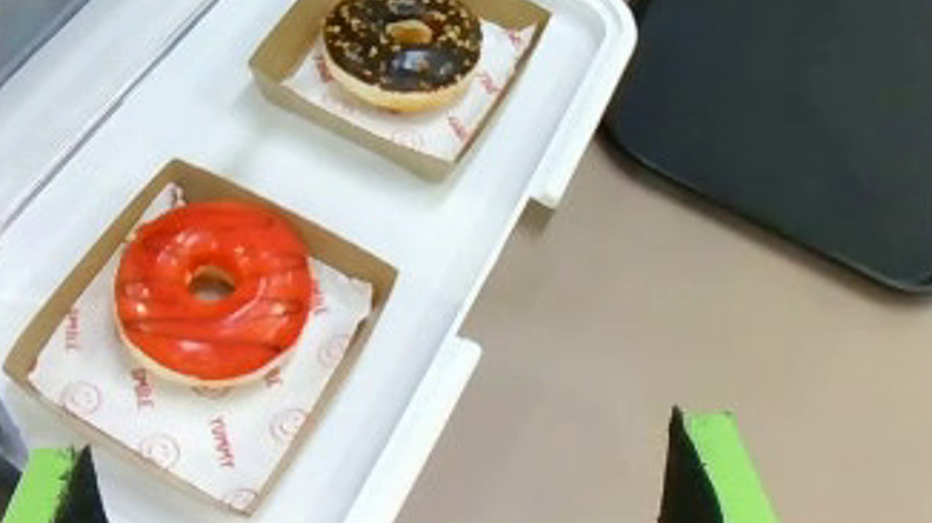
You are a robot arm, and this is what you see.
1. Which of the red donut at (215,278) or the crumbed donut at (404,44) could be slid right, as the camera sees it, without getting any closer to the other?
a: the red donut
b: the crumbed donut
b
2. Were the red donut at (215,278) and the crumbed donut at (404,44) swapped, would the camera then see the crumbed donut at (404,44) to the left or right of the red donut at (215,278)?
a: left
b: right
a
